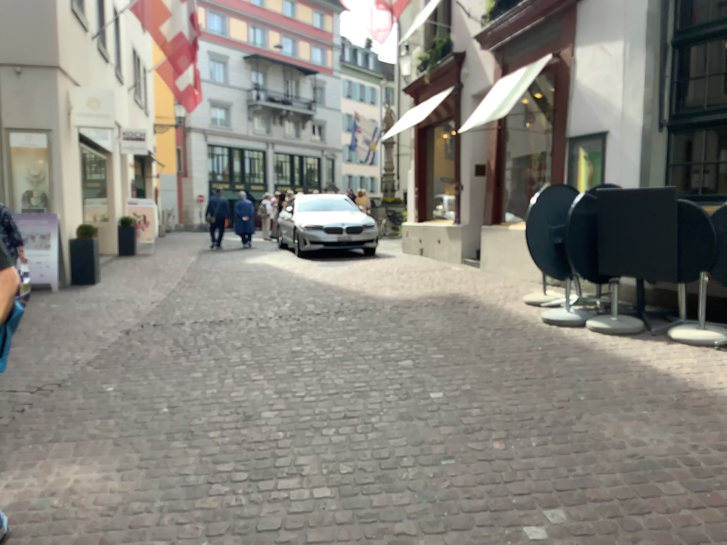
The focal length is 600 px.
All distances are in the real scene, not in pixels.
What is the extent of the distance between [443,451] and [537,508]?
625 millimetres

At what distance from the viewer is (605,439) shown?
2963mm

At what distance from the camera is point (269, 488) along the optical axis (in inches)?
105

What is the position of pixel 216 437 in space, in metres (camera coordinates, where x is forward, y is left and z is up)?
(3.27, 0.77, -0.89)

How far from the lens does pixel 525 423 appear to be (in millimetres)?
3225

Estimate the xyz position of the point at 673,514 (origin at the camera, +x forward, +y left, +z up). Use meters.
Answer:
(2.30, -1.21, -0.92)

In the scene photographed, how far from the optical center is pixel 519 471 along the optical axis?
269 centimetres

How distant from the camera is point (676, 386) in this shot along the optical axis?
365 centimetres

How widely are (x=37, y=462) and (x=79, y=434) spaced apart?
0.36 meters

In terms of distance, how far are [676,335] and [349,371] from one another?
105 inches

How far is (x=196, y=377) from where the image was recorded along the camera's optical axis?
172 inches

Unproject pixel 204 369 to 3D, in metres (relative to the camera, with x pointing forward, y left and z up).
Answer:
(4.59, 1.17, -0.74)

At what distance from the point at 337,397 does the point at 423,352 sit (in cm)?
116

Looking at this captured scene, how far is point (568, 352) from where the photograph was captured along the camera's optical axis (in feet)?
14.9

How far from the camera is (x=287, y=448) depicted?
307 cm

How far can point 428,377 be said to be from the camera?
4.10 m
